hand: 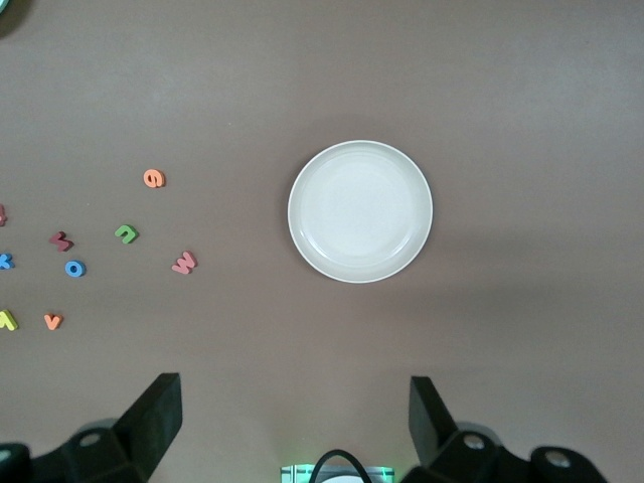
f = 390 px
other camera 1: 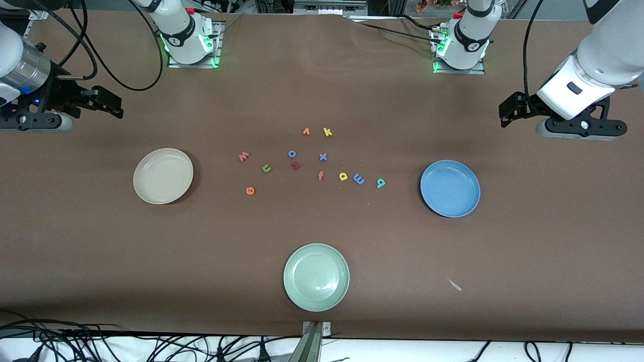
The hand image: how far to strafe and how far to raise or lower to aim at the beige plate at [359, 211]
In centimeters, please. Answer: For the TCP to aim directly at the beige plate at [359, 211], the required in-plane correction is 6.5 centimetres right and 5.8 centimetres up.
